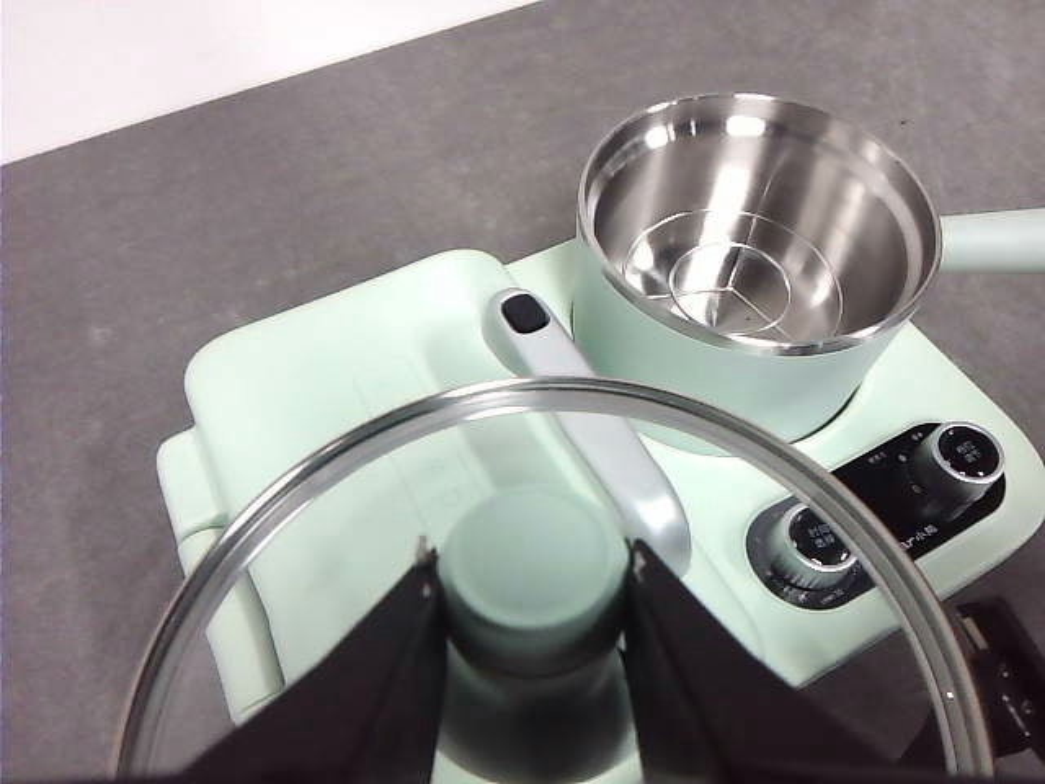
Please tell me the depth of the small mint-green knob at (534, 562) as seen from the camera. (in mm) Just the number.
110
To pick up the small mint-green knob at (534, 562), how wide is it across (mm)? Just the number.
26
